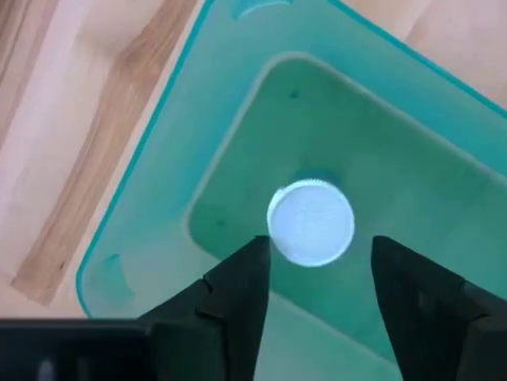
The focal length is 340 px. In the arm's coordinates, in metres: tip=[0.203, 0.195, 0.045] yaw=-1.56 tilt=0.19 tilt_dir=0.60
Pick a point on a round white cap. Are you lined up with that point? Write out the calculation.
Round white cap: at (311, 221)
Where the gripper would land: (327, 252)
Gap right in the picture ≈ -0.005 m
Gap up in the picture ≈ 0.010 m
Picture right, in the arm's axes = (cos(yaw), sin(yaw)) = (cos(-1.56), sin(-1.56)) = (0.011, -1.000)
Picture up, in the arm's axes = (-sin(yaw), cos(yaw)) = (1.000, 0.011)
Move = gap right × picture right + gap up × picture up = -0.005 × (0.011, -1.000) + 0.010 × (1.000, 0.011) = (0.010, 0.005) m
Target = tip + move = (0.203, 0.195) + (0.010, 0.005) = (0.213, 0.200) m
Distance to move = √(0.010² + 0.005²) = 0.011 m
Lined up (within 0.02 m)? 0.011 < 0.02, so yes
